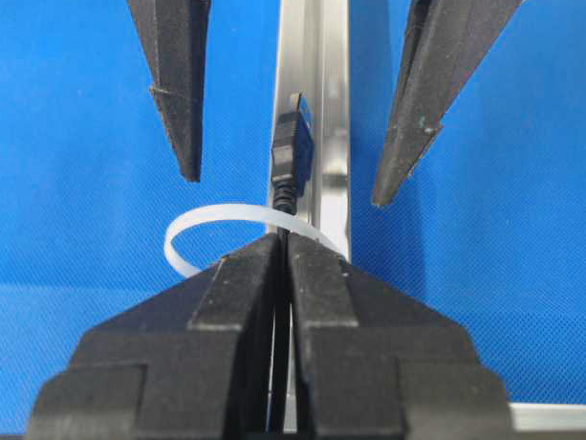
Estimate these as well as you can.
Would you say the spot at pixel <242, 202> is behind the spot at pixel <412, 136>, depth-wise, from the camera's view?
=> Yes
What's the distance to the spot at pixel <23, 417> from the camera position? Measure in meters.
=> 0.203 m
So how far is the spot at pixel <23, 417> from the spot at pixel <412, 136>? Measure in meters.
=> 0.160 m
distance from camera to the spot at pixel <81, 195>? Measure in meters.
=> 0.251 m
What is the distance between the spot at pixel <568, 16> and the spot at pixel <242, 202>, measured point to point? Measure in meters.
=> 0.189 m
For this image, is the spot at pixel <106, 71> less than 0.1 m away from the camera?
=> No
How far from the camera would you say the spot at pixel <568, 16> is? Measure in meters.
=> 0.305 m
